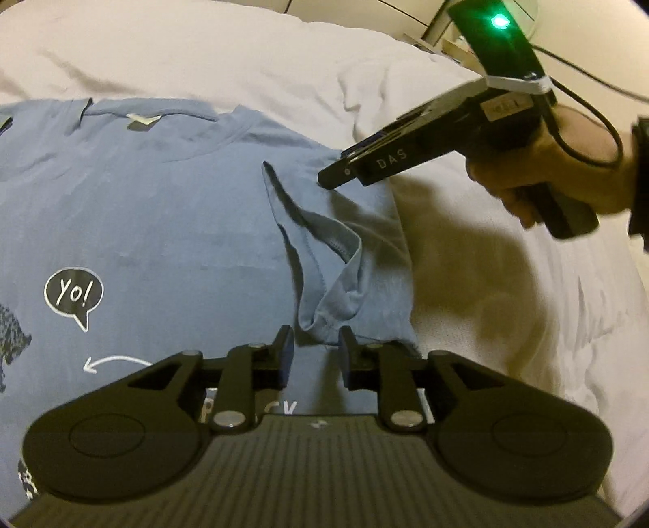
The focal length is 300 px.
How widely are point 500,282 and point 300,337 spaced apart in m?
0.203

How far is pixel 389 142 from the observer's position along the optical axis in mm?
184

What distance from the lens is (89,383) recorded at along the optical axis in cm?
11.0

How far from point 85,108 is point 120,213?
155mm

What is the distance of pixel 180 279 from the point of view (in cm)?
16.5

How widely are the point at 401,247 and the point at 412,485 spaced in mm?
220

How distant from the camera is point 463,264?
0.851 ft

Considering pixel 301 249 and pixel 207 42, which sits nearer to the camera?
pixel 301 249

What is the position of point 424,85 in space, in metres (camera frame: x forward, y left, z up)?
(0.438, -0.178, 0.313)

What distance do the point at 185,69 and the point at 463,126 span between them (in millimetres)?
329

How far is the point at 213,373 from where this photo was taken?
0.090 meters

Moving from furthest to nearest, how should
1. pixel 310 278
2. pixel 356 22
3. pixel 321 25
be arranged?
pixel 356 22 → pixel 321 25 → pixel 310 278

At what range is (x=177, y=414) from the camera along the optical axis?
5.9 cm

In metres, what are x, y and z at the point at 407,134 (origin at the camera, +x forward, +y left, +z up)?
(0.173, -0.054, 0.083)

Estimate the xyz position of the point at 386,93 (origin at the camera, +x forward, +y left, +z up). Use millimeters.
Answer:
(404, -99, 264)

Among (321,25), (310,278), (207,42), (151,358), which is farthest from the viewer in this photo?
(321,25)

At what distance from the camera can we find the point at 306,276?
7.99 inches

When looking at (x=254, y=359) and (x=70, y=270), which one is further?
(x=70, y=270)

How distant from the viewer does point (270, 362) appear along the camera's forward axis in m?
0.098

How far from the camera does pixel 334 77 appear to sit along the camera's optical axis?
0.421m

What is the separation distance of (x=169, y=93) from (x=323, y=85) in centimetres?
22.9

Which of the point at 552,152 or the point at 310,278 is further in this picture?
the point at 310,278

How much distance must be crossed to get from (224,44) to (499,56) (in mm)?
431
